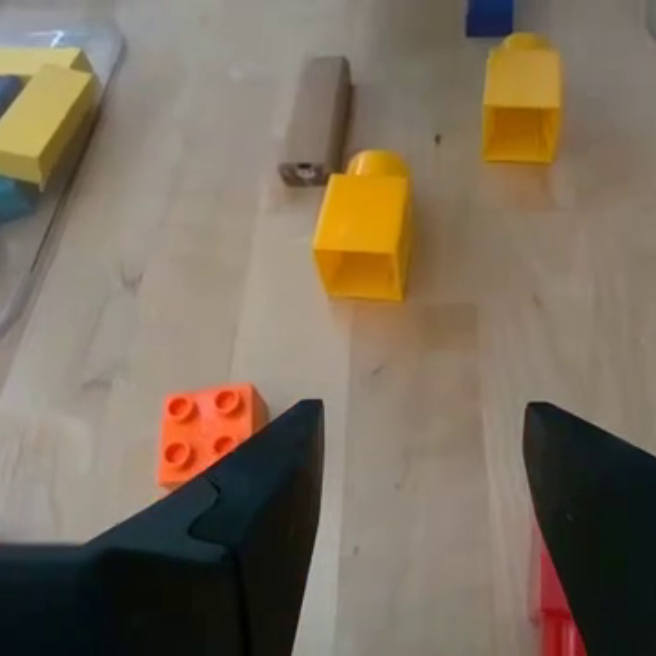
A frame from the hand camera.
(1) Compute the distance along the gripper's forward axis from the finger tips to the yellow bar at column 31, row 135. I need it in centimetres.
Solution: 19
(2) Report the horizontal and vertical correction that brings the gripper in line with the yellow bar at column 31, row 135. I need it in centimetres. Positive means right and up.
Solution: -17, 5
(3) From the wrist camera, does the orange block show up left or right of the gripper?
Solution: left
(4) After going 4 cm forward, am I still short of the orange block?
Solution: yep
